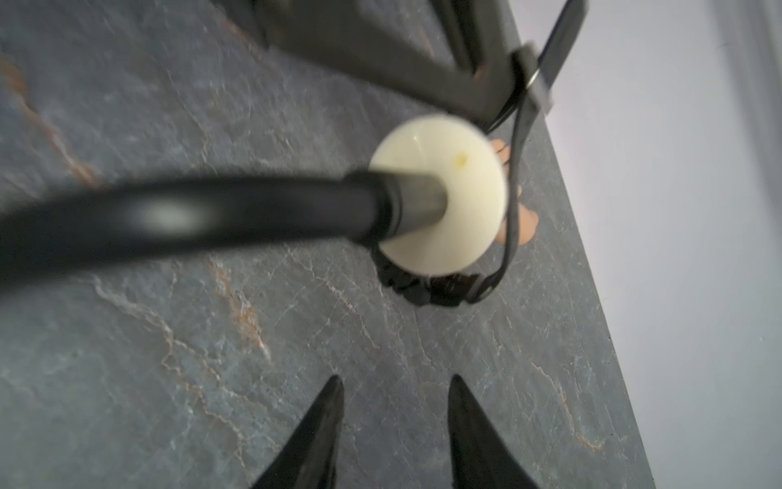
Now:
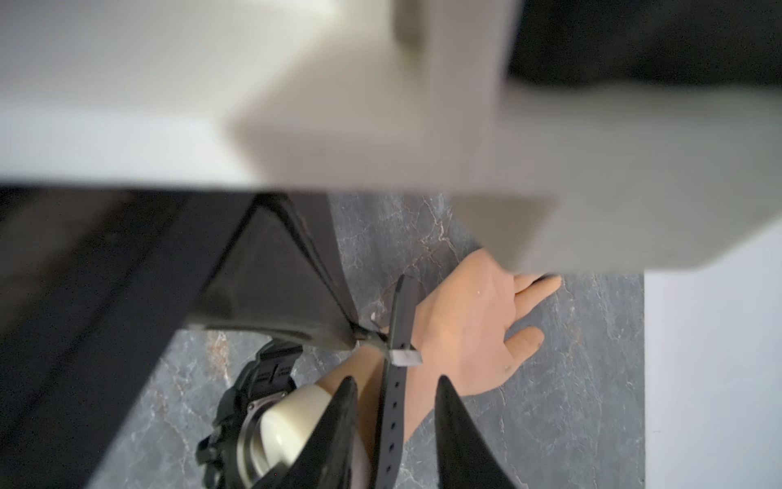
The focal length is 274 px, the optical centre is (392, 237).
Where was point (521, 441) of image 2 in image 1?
[527, 332]
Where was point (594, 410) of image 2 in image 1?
[566, 291]
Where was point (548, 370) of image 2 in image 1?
[528, 267]
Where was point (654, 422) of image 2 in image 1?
[605, 288]
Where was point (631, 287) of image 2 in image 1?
[560, 188]
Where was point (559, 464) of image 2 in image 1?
[558, 343]
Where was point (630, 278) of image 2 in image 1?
[557, 181]
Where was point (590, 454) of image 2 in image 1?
[574, 327]
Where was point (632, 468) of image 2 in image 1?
[603, 330]
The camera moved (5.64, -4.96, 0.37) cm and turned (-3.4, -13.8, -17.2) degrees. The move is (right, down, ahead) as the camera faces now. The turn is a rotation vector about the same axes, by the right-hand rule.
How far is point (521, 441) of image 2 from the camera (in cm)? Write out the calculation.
Same point in image 1: (527, 332)
Lens distortion: small, but non-square pixels can throw off triangulation
Estimated depth ≈ 24.9 cm
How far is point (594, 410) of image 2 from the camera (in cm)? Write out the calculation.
Same point in image 1: (566, 291)
Lens distortion: small, but non-square pixels can throw off triangulation
Estimated depth ≈ 28.1 cm
